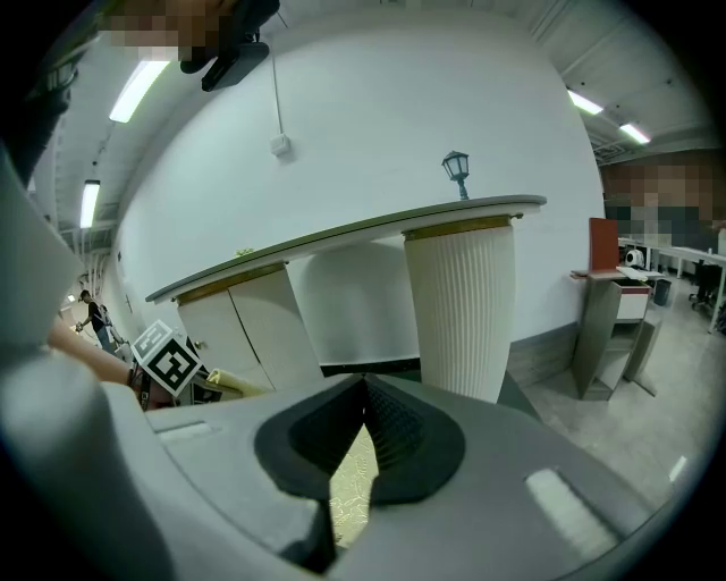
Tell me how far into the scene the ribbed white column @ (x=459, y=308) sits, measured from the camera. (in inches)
Roughly 13.1in.
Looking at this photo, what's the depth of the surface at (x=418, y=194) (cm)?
Roughly 65.5cm.
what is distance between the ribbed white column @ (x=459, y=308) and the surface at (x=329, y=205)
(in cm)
Roughly 66.6cm.
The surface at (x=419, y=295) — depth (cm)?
Roughly 41.7cm.
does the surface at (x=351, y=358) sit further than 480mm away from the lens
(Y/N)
Y.
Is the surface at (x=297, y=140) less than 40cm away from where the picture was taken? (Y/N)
N.
